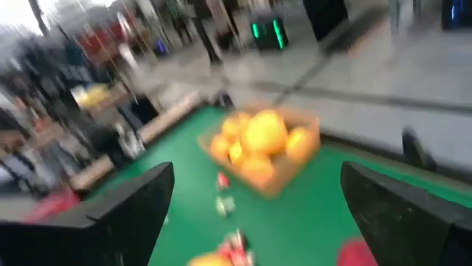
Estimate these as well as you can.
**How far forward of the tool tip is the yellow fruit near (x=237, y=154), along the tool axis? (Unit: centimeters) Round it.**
about 37 cm

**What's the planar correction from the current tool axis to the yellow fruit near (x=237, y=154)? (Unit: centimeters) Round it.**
1 cm left / 17 cm down

